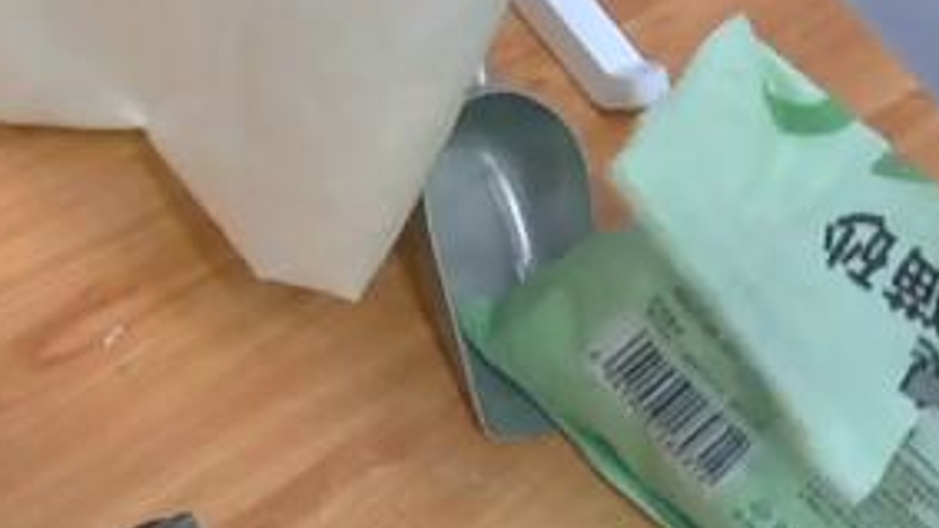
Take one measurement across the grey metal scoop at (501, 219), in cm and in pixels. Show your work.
Actual span ≈ 13.3 cm
Edge pixels: (466, 400), (526, 94)
Span in the image = sqrt((526 - 466)^2 + (400 - 94)^2) = 312 px
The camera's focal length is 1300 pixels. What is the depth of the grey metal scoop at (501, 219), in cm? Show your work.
Depth = focal length * actual span / span in the image = 1300 * 13.3 / 312 = 55.4 cm
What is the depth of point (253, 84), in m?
0.416
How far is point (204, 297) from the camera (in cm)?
48.5
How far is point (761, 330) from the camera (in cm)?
44.3
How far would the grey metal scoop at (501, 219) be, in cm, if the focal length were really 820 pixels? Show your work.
Depth = focal length * actual span / span in the image = 820 * 13.3 / 312 = 35.0 cm
